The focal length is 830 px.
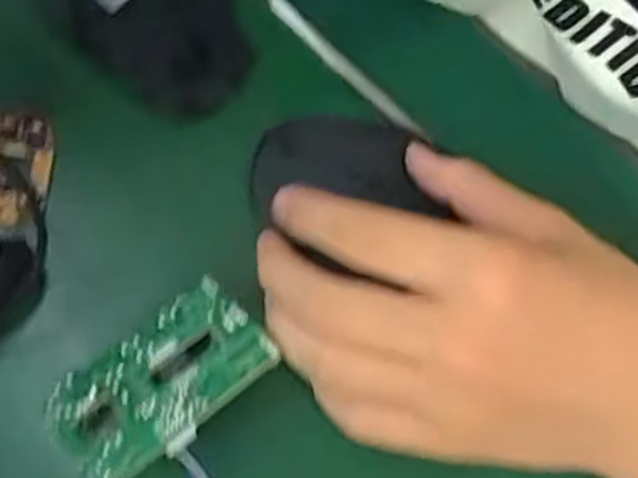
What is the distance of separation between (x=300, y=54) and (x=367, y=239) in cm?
11.3

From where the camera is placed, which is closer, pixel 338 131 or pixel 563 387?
pixel 563 387

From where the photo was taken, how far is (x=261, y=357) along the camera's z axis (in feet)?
0.933

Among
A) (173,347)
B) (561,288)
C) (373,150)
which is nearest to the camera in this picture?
(561,288)

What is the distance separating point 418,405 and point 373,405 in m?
0.015

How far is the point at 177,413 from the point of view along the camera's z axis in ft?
0.900

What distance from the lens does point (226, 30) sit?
1.155ft

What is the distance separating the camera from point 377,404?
27.8 cm

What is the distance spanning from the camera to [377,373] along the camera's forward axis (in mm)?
274

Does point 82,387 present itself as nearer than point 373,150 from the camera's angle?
Yes

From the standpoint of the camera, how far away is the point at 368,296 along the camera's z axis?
27.4 cm

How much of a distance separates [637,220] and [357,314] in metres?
0.133

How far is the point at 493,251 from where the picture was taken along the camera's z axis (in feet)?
0.879

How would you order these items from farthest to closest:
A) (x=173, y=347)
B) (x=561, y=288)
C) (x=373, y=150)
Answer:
(x=373, y=150)
(x=173, y=347)
(x=561, y=288)

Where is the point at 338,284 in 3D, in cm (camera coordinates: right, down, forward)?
(0.6, 1.5, 27.7)

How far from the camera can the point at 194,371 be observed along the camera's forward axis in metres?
0.284

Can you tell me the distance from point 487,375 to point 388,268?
0.148ft

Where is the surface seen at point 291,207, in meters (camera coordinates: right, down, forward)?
(-0.010, -0.011, 0.300)

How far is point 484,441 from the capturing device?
0.288 m

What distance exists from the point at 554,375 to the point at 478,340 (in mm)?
28

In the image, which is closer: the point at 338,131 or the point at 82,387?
the point at 82,387

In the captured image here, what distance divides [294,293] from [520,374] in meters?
0.076

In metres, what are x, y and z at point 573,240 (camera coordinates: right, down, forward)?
(0.084, 0.001, 0.294)
